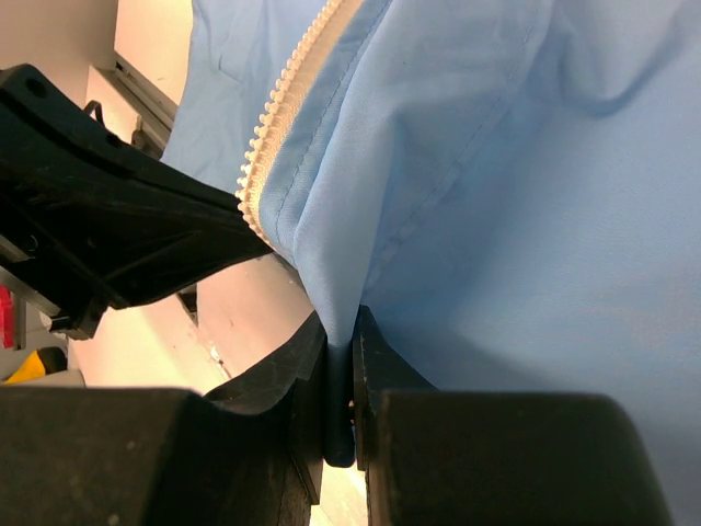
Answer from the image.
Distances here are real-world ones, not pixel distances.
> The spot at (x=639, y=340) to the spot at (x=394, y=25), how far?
around 151mm
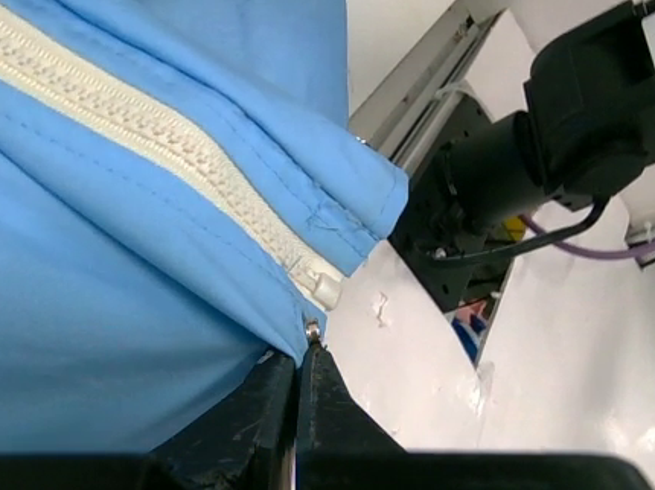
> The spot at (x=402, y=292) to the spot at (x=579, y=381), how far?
around 234mm
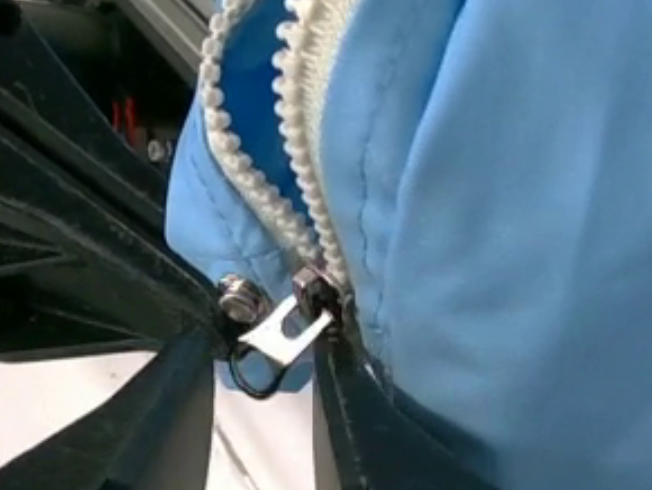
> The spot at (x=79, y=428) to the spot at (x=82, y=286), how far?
around 89mm
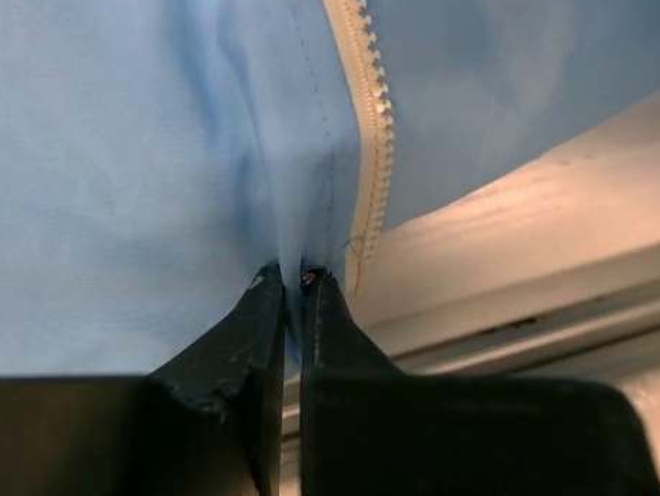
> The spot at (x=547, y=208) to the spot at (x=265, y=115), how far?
around 86mm
